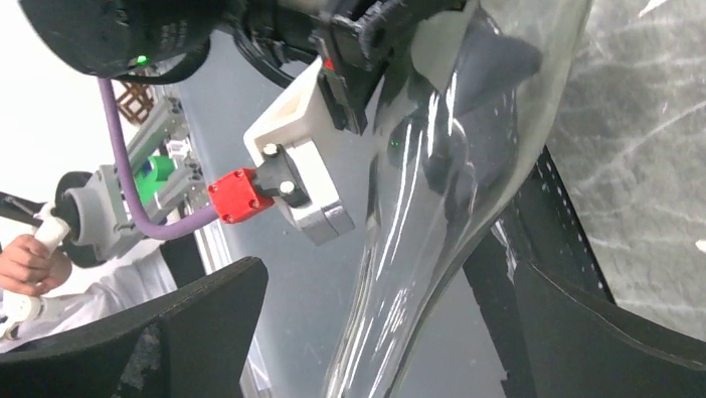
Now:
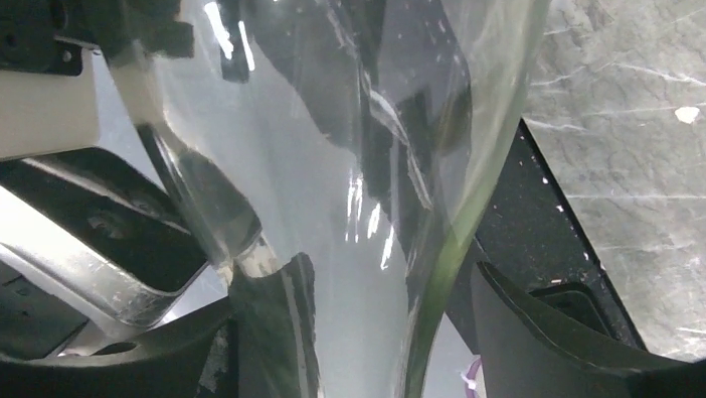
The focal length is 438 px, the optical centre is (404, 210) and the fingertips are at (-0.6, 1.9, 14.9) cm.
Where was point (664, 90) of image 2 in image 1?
[686, 227]
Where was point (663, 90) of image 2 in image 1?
[685, 226]
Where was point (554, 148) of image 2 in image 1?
[608, 260]
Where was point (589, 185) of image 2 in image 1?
[634, 293]
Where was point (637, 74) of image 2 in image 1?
[666, 213]
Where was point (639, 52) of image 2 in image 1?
[667, 200]
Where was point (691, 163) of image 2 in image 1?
out of view
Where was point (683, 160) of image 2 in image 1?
[704, 281]
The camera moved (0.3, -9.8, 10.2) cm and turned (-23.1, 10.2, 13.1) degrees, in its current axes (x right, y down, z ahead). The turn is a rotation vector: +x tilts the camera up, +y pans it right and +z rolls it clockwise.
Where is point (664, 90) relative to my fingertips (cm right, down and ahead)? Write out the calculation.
Same point in image 1: (686, 227)
Lens distortion: small
Without the rotation = (686, 227) rotated by (23.1, -10.2, -13.1) degrees = (583, -7)
Disparity in y = -7 − 90 = -97 px
Pixels from centre = -7 − 210 = -217 px
Depth = (focal length × move down − pixels from centre × move ahead) / disparity = (438 × (-9.8) − (-217) × 10.2) / (-97) = (-4292.4 − (-2213.4)) / (-97) = -2079 / (-97) = 21.4 cm
Right of the camera ≈ 12.9 cm
Down from the camera ≈ -5.9 cm
From the fingertips = (right, down, depth) − fingertips = (12.9, -5.9, 21.4) − (-0.6, 1.9, 14.9) = (13.5, -7.8, 6.5) cm
Between the fingers? no
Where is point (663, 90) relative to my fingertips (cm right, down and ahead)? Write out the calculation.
Same point in image 1: (685, 226)
Lens distortion: small
Without the rotation = (685, 226) rotated by (23.1, -10.2, -13.1) degrees = (582, -8)
Disparity in y = -8 − 90 = -98 px
Pixels from centre = -8 − 210 = -218 px
Depth = (focal length × move down − pixels from centre × move ahead) / disparity = (438 × (-9.8) − (-218) × 10.2) / (-98) = (-4292.4 − (-2223.6)) / (-98) = -2068.8 / (-98) = 21.1 cm
Right of the camera ≈ 12.6 cm
Down from the camera ≈ -5.9 cm
From the fingertips = (right, down, depth) − fingertips = (12.6, -5.9, 21.1) − (-0.6, 1.9, 14.9) = (13.2, -7.8, 6.2) cm
Between the fingers? no
